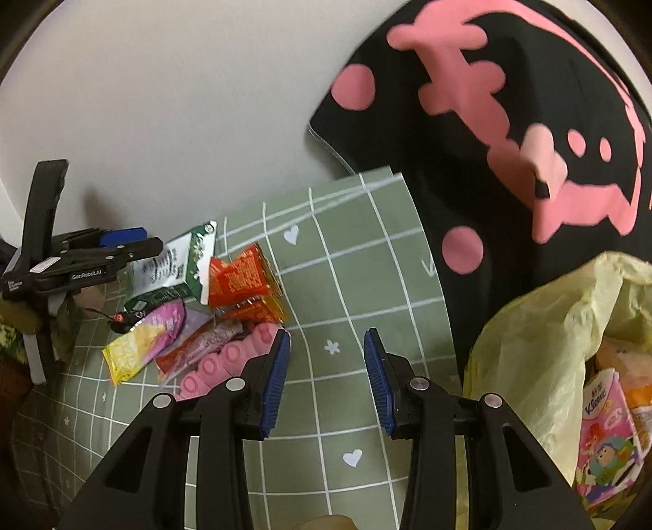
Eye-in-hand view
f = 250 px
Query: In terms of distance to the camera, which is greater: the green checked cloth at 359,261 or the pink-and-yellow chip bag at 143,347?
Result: The pink-and-yellow chip bag.
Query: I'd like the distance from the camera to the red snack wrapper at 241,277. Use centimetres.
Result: 19.3 centimetres.
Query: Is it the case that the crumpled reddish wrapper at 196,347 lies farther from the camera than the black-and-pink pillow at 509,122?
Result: Yes.
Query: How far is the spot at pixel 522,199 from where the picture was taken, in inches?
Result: 5.0 inches.
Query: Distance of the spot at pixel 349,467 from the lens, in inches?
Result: 5.9 inches.
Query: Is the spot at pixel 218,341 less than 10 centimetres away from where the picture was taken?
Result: No.
